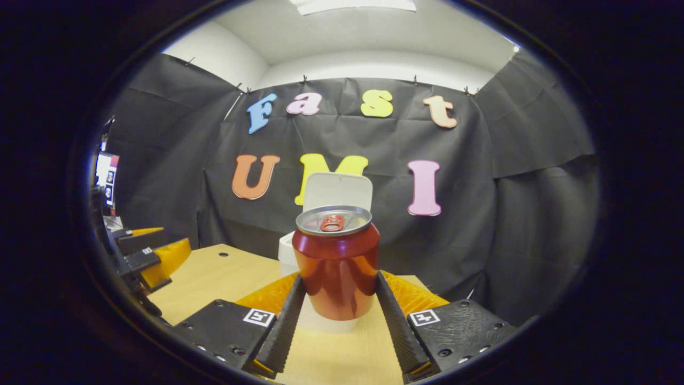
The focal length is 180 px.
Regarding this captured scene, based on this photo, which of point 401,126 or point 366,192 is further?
point 401,126

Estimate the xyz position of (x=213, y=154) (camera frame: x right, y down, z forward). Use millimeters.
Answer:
(-895, -345, 877)

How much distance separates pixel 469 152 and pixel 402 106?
0.488 metres

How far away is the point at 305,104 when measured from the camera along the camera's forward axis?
0.923m

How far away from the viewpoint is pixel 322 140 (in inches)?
34.06

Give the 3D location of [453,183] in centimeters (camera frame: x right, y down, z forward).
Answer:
(55.2, -8.7, 72.1)

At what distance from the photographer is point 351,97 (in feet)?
2.918

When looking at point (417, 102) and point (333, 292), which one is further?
point (417, 102)

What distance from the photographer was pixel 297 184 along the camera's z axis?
863 millimetres

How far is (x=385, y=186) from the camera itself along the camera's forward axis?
2.614ft

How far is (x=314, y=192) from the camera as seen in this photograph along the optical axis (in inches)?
19.04

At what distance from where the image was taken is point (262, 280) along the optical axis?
57.3 cm

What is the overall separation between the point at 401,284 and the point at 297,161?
876 millimetres

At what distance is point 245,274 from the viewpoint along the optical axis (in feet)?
1.936

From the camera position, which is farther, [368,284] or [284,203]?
[284,203]

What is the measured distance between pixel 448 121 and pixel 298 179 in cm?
93.0

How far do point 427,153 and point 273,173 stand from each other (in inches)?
32.50

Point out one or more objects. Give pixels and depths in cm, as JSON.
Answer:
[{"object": "pop can", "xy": [337, 261], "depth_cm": 9.3}]
